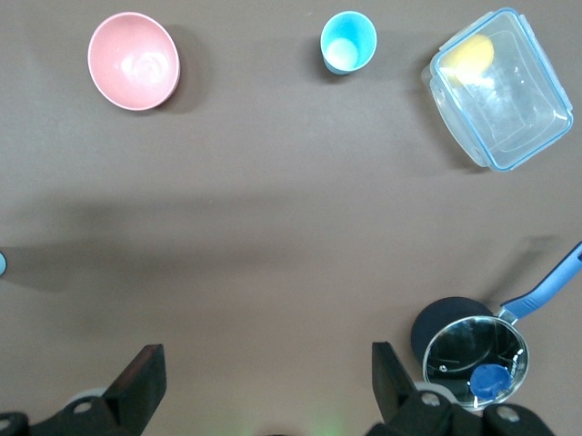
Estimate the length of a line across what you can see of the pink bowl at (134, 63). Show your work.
Physical span: about 13.2 cm
Edges: (91, 75), (174, 47)
Span in pixels = sqrt((174 - 91)^2 + (75 - 47)^2) = 88 px
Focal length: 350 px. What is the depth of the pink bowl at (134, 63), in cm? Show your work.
Depth = focal length * physical span / span in pixels = 350 * 13.2 / 88 = 52.5 cm
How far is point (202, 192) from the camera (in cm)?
60.6
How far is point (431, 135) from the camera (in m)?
0.58
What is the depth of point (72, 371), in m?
0.68
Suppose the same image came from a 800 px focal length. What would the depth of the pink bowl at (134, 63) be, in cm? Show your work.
Depth = focal length * physical span / span in pixels = 800 * 13.2 / 88 = 120.0 cm
